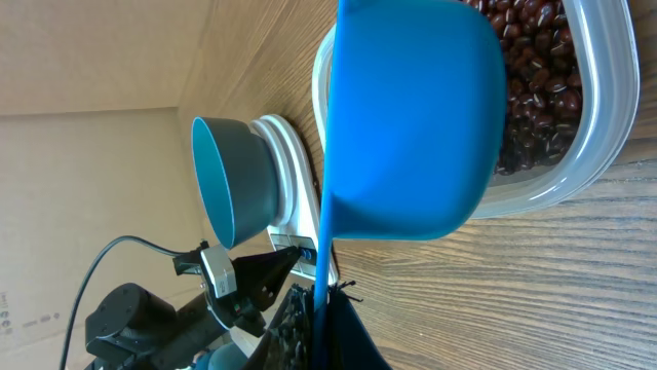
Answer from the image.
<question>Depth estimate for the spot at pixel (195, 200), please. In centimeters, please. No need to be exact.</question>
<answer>114 cm</answer>
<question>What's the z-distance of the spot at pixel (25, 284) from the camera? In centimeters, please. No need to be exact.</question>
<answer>88 cm</answer>
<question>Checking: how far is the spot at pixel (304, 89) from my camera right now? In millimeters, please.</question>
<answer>373 mm</answer>
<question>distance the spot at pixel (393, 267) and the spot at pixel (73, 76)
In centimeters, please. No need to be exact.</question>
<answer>77 cm</answer>
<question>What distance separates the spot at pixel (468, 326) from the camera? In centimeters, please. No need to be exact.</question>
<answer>25 cm</answer>
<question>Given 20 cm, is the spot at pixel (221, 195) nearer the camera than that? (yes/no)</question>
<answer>No</answer>
